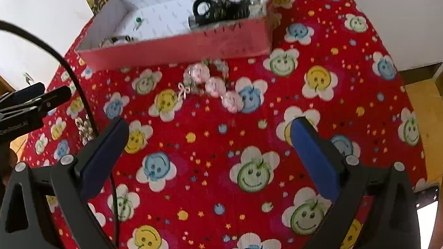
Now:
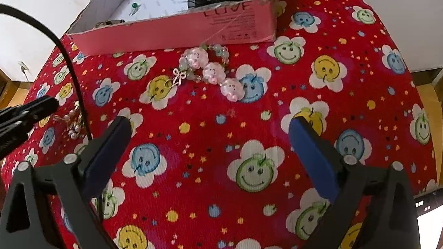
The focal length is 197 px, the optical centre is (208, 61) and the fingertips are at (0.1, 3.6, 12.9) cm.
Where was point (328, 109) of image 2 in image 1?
[319, 116]
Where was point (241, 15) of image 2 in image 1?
[238, 32]
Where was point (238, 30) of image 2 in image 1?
[236, 46]
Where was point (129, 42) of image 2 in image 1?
[135, 58]
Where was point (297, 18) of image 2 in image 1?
[292, 30]
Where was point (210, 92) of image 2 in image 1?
[212, 104]
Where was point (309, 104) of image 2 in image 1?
[301, 112]
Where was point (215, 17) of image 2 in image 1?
[215, 36]
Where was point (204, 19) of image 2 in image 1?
[204, 37]
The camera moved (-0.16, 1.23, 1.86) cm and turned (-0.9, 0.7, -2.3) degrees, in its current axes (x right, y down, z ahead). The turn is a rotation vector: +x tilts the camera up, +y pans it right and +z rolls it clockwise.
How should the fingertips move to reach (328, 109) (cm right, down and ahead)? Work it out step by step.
Same point in image 1: (319, 116)
Lens distortion: too large to triangulate
Estimated depth ≈ 13.5 cm
Right of the camera ≈ 9.7 cm
Down from the camera ≈ 3.8 cm
Offset = (right, down, depth) − fingertips = (9.7, 3.8, 13.5) − (0.1, 3.6, 12.9) = (9.6, 0.2, 0.6) cm
Would the fingertips close on that exact spot? no
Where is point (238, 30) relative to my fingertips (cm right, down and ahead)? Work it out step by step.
Same point in image 1: (236, 46)
Lens distortion: small
Without the rotation = (236, 46) rotated by (0.9, -0.7, 2.3) degrees = (234, 44)
Shift in y = 44 − 30 = 14 px
Pixels from centre = 44 − 61 = -17 px
Depth = (focal length × move down − pixels from centre × move ahead) / shift = (197 × 1.23 − (-17) × 1.86) / 14 = (242.31 − (-31.62)) / 14 = 273.93 / 14 = 19.6 cm
Right of the camera = (x − centre x) × depth / focal length = (238 − 208) × 19.6 / 197 = 3.0 cm
Down from the camera = (y − centre y) × depth / focal length = (30 − 61) × 19.6 / 197 = -3.1 cm
Offset = (right, down, depth) − fingertips = (3.0, -3.1, 19.6) − (0.1, 3.6, 12.9) = (2.9, -6.7, 6.7) cm
Would the fingertips close on that exact spot? no
